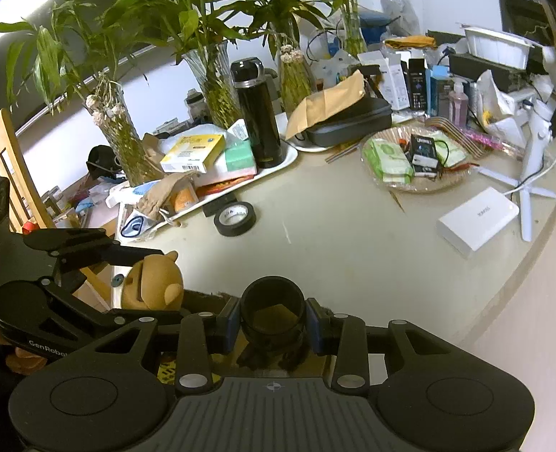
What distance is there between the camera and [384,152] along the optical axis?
446 mm

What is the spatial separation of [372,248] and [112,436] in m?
0.375

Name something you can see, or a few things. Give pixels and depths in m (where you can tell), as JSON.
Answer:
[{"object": "black thermos", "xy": [258, 115], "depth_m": 0.512}, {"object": "white tray", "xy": [288, 156], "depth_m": 0.594}, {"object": "black tape roll", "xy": [235, 219], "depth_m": 0.486}, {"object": "white power bank", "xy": [478, 221], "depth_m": 0.321}, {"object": "wooden chair", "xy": [14, 170]}, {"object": "beige table", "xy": [348, 242], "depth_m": 0.387}]

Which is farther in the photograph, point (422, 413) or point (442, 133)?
point (442, 133)

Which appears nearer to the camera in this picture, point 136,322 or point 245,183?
point 136,322

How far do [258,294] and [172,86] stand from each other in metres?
1.115

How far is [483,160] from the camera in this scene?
0.451 metres

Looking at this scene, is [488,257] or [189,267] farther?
[189,267]

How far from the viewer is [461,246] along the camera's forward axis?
0.315 meters

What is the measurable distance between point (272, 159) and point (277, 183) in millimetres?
68

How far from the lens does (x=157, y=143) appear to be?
0.651m

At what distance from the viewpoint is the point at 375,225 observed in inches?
15.66

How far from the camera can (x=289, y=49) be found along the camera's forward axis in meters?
0.488

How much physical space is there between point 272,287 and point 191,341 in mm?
72

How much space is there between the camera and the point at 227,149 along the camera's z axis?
562 millimetres

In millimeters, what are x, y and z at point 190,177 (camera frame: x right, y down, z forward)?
(-178, -102, 527)

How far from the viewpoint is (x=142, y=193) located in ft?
1.810

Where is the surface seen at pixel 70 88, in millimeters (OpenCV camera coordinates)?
(-458, -316, 404)
